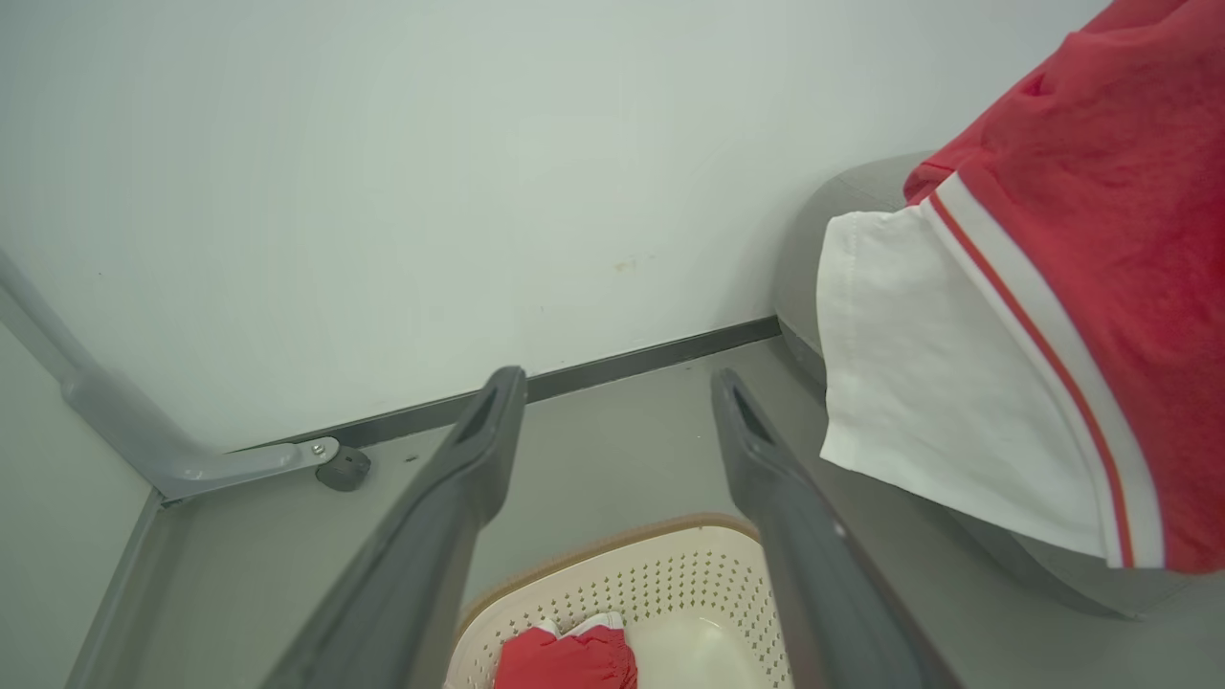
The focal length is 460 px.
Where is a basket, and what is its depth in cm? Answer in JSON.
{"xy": [674, 572], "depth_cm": 44.5}
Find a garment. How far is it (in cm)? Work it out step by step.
Position in the image: (580, 661)
Edges: (501, 650), (631, 650)
Size in pixels = 631 - 501 = 130 px
Actual size ≈ 11.9 cm
Distance = focal length * actual size / size in pixels = 460 * 11.9 / 130 = 42.1 cm
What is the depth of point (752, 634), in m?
0.444
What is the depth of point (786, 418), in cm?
70.4
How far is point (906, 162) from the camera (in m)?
0.579
